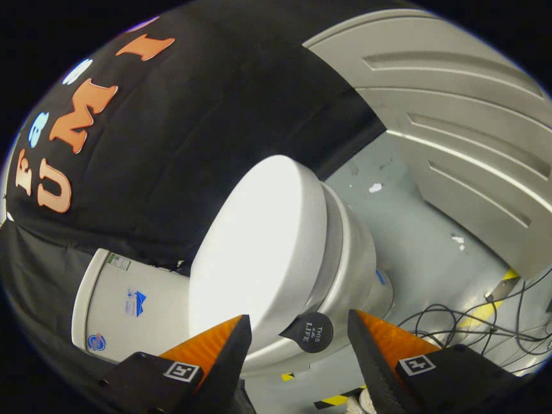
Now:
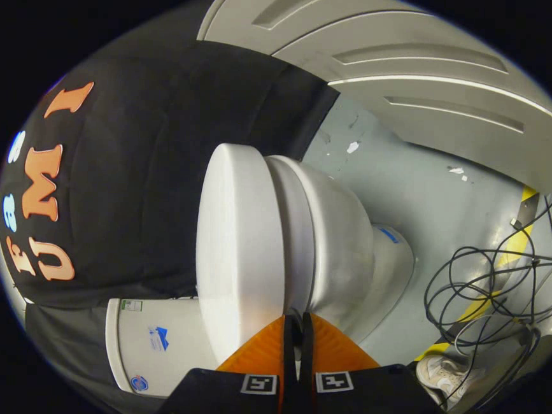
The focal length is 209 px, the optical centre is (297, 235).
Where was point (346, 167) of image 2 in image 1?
[363, 203]
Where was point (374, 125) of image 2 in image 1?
[402, 175]
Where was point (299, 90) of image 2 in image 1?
[349, 120]
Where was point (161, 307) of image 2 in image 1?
[148, 274]
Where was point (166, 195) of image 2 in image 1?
[187, 172]
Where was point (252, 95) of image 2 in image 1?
[307, 109]
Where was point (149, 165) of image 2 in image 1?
[185, 137]
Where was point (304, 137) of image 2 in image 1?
[333, 161]
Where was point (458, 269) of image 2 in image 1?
[425, 320]
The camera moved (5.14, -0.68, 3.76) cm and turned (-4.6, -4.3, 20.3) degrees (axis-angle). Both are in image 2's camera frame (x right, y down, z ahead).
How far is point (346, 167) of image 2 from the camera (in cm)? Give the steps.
In image 1: (363, 203)
Lens distortion: too large to triangulate
Depth by eye ≈ 67.0 cm
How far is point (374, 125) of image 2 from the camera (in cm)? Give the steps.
In image 1: (402, 175)
Lens distortion: too large to triangulate
Depth by eye ≈ 56.6 cm
